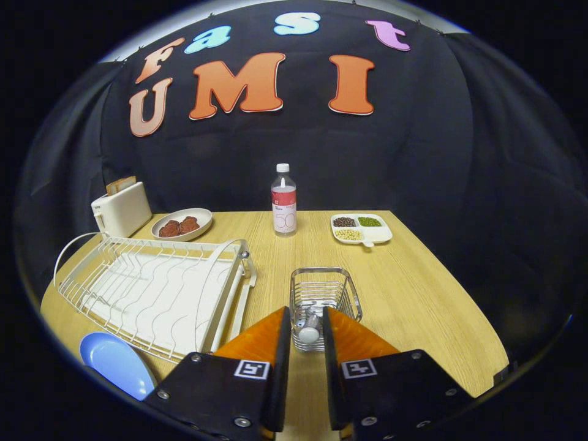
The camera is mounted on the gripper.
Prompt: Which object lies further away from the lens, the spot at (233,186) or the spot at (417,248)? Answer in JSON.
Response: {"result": "spot at (233,186)"}

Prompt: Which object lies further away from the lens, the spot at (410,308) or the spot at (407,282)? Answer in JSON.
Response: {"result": "spot at (407,282)"}

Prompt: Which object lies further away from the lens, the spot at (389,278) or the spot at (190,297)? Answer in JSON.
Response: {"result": "spot at (389,278)"}

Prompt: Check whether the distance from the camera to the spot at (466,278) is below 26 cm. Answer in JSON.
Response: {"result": false}

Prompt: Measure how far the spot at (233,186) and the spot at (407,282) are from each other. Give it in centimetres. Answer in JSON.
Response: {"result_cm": 63.0}

